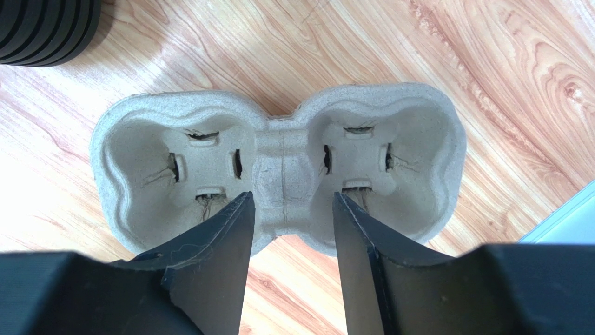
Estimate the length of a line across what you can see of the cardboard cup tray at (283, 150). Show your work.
Real size: about 21.2 cm
Edges: (95, 181), (463, 165)
Size in the image = sqrt((463 - 95)^2 + (181 - 165)^2) = 368 px
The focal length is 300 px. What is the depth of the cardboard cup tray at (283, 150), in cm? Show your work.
Depth = focal length * real size / size in the image = 300 * 21.2 / 368 = 17.3 cm
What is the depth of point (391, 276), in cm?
6.0
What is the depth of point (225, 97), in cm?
16.4
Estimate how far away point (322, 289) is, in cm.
28.2
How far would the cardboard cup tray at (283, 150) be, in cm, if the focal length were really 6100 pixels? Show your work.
Depth = focal length * real size / size in the image = 6100 * 21.2 / 368 = 351.4 cm
